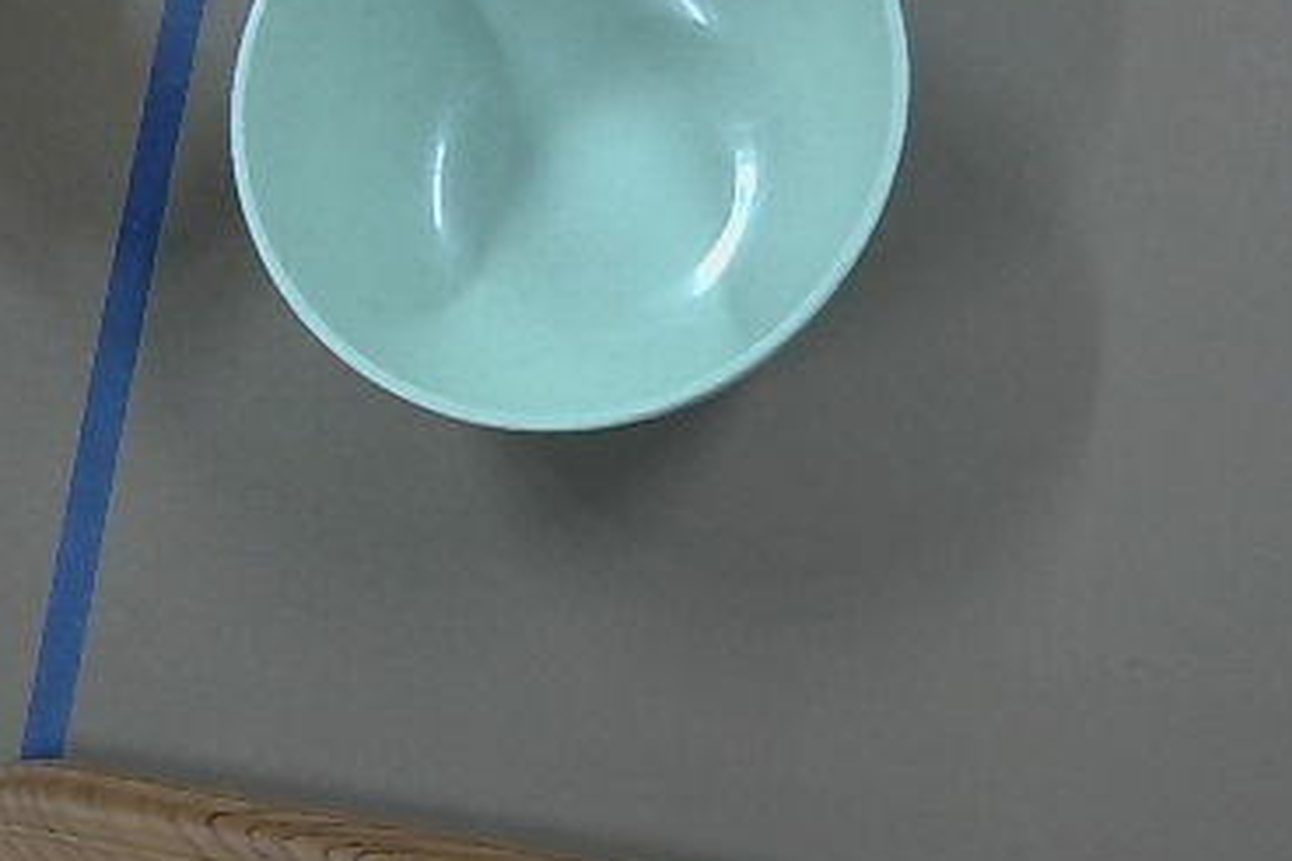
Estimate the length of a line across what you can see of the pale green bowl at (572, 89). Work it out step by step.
Actual size: about 13.4 cm
Opposite edges: (236, 103), (905, 103)
Size in the image = 905 - 236 = 669 px
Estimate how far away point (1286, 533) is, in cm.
34.5
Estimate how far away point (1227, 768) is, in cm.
33.7
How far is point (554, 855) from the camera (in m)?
0.349
